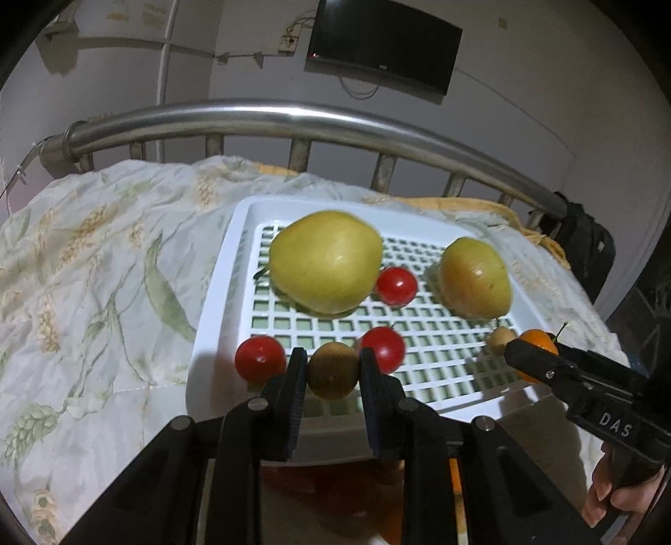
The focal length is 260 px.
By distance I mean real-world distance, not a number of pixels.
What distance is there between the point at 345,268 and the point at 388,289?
0.206 feet

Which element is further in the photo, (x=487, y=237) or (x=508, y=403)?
(x=487, y=237)

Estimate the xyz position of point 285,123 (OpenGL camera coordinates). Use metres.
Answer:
(-0.064, 0.232, -0.303)

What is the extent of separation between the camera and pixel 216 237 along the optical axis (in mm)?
226

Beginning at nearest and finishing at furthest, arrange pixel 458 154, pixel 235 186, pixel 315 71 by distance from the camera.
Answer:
pixel 235 186 < pixel 458 154 < pixel 315 71

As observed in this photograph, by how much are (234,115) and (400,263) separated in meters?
0.302

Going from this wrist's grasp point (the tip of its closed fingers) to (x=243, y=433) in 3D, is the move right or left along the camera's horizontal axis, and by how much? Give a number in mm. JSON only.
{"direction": "left", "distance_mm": 25}

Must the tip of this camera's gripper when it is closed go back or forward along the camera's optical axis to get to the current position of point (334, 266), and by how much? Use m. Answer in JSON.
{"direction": "forward", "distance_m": 0.022}

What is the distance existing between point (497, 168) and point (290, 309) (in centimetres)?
45.6

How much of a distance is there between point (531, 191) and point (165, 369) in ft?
2.144

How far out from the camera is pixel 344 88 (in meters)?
1.034

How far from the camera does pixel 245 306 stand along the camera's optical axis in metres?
0.180

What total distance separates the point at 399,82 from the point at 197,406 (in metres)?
1.522

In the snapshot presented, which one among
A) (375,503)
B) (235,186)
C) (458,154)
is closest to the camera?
(375,503)

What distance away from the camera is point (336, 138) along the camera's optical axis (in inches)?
13.03

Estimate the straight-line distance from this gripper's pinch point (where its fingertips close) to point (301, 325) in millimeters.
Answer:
54

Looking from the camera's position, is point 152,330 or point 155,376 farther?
point 152,330

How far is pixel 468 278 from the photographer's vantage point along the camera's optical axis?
19.5cm

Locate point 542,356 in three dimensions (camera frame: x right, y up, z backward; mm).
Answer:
(127, -40, -113)

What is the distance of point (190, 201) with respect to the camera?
10.41 inches

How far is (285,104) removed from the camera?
0.295m

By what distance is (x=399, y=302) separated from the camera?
0.675 ft

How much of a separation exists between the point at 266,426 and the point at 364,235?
12.7cm

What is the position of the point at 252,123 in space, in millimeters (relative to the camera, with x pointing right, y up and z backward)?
(-110, 233, -296)

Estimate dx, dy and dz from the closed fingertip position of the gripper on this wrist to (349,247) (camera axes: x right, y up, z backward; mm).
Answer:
(12, 60, -25)

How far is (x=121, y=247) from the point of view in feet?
0.628
